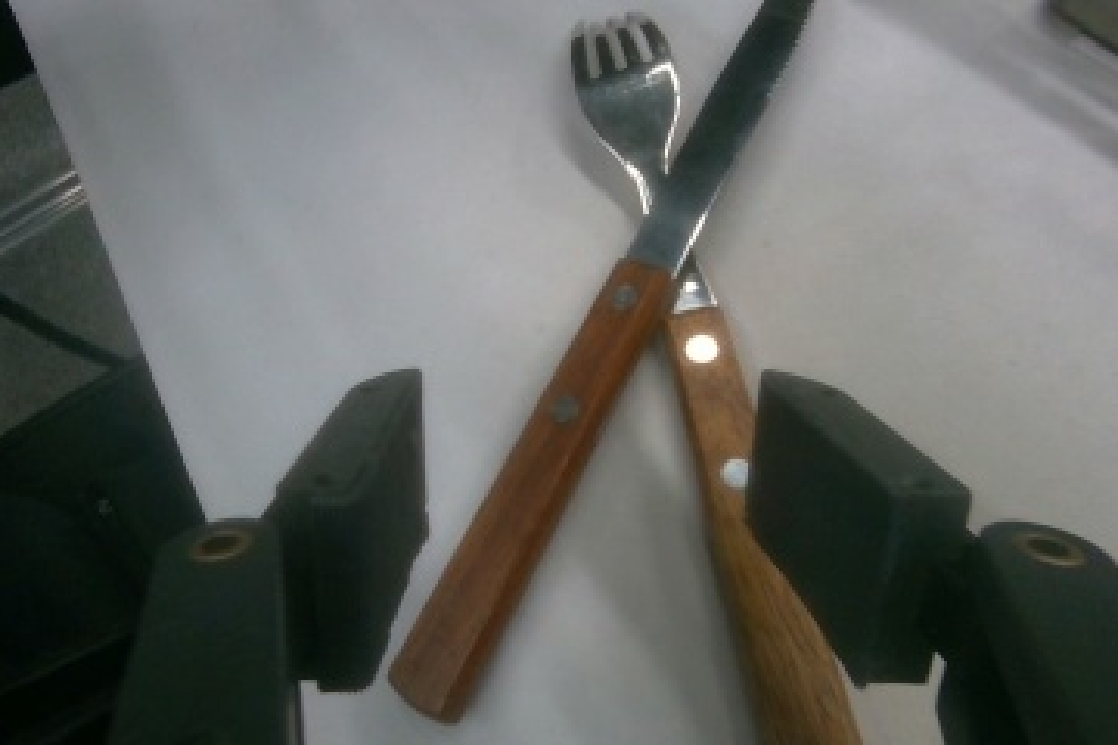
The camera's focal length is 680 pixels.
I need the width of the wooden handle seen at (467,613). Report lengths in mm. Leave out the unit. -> 13
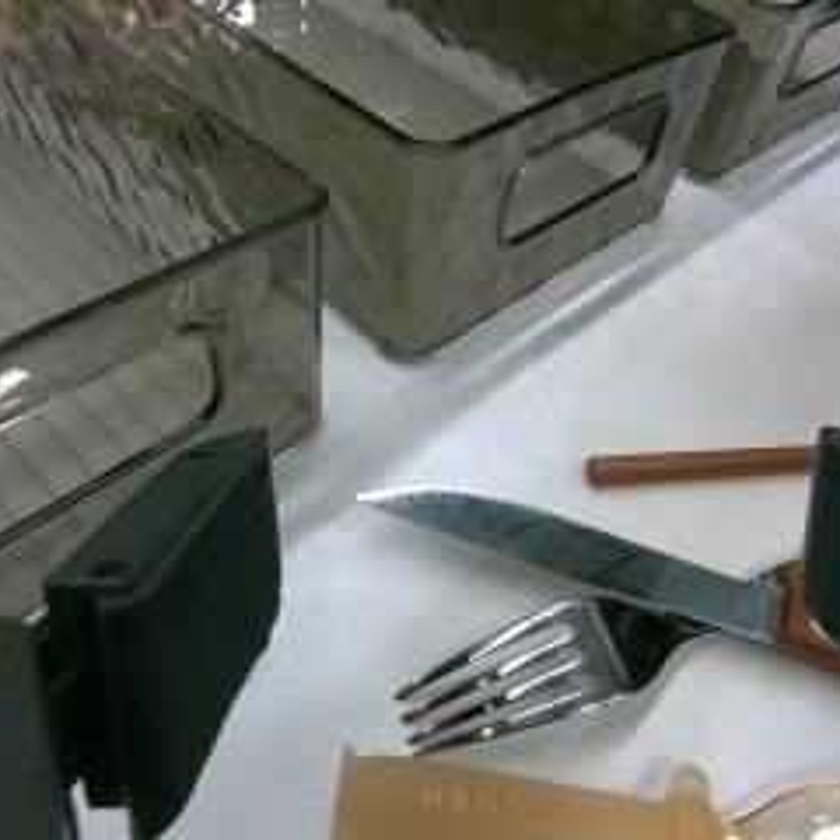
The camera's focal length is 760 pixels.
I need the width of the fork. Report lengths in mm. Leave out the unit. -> 22
